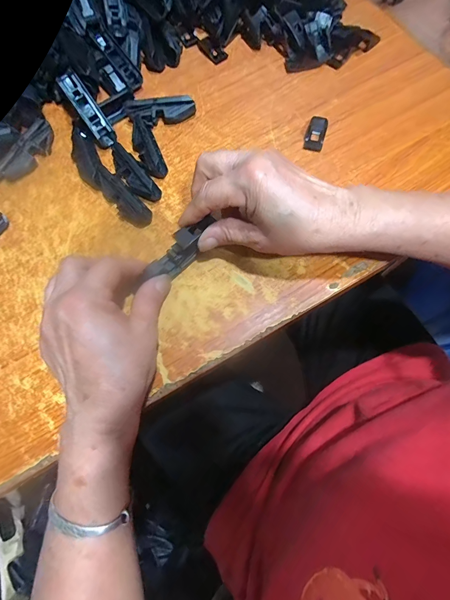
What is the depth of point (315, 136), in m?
0.32
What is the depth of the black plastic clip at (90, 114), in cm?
31.5
